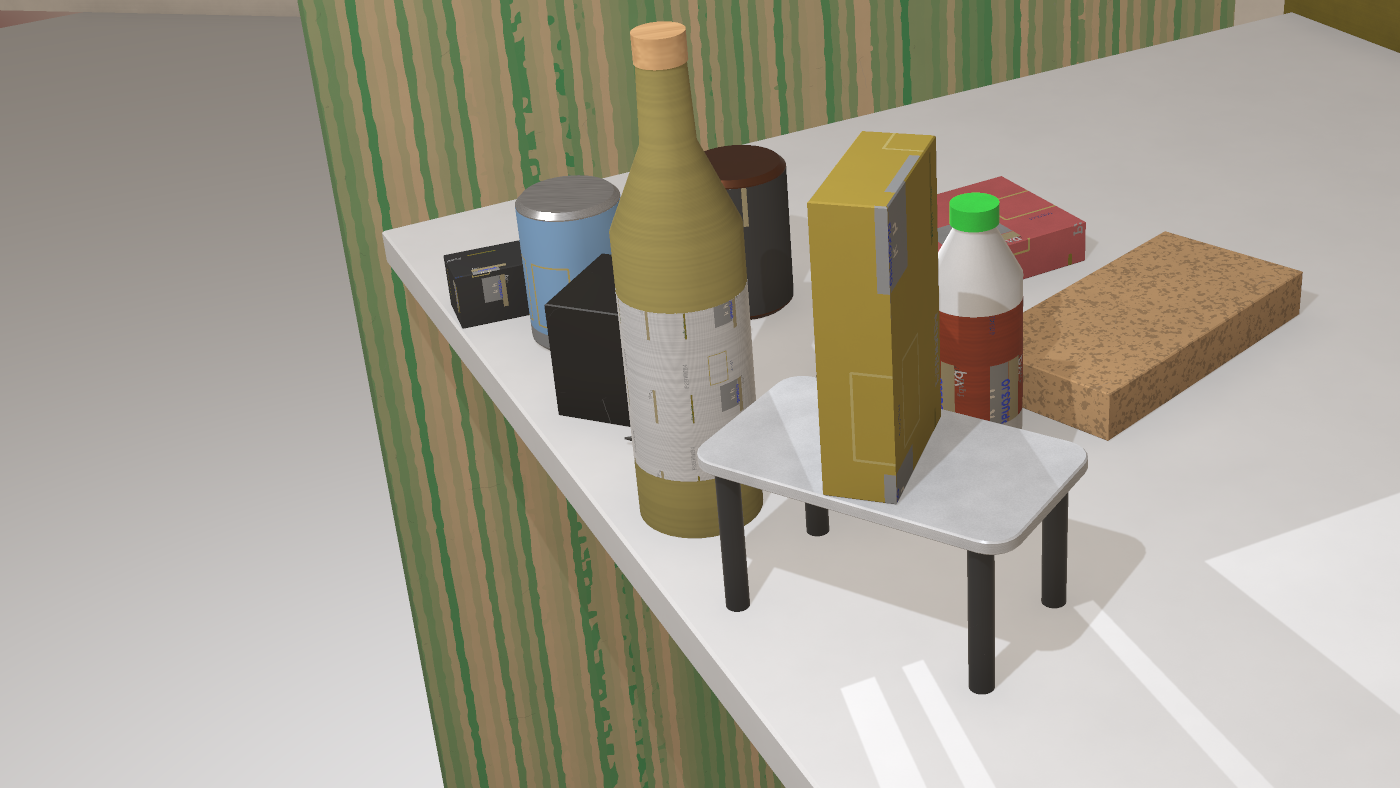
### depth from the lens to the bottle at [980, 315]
Around 1.14m.

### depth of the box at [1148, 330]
Around 1.24m.

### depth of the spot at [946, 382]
Around 1.18m.

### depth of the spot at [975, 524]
Around 0.94m.

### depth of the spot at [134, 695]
Around 2.53m.

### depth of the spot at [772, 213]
Around 1.33m.

